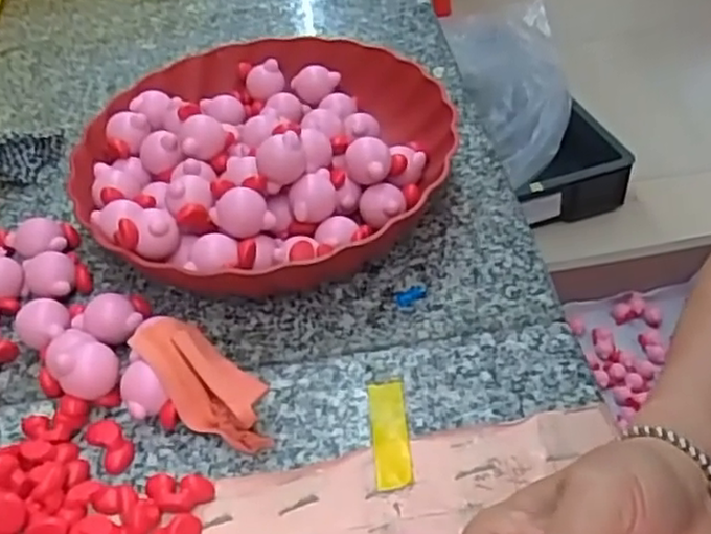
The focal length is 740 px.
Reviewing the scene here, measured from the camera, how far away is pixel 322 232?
17.32 inches

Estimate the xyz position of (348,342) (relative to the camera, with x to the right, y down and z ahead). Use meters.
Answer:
(-0.004, 0.043, 0.415)

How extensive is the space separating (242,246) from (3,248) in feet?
0.575

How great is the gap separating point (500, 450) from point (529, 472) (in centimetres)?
1.7

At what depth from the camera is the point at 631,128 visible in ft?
5.980

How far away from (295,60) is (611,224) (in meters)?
1.142

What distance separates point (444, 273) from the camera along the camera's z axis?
44.6cm

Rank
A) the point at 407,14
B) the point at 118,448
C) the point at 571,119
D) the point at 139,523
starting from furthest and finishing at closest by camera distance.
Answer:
1. the point at 571,119
2. the point at 407,14
3. the point at 118,448
4. the point at 139,523

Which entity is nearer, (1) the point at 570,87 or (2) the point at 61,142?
(2) the point at 61,142

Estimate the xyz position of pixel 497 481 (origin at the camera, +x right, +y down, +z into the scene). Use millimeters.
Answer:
(64, 97, 335)

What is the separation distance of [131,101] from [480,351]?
305 millimetres

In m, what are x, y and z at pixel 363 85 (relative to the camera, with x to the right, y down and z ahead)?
(0.006, -0.135, 0.549)

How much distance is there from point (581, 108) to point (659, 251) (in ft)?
1.594

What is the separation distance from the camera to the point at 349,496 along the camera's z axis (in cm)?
33.4

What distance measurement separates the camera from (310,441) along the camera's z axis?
363mm

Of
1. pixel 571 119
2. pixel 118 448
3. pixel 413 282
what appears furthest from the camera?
pixel 571 119

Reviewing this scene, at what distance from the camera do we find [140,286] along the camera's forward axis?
18.26 inches

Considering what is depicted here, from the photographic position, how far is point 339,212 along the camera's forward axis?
460 mm

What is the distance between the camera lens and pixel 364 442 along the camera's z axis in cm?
36.1

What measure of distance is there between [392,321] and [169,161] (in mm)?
189

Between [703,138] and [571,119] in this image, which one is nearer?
[571,119]

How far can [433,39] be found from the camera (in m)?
0.648
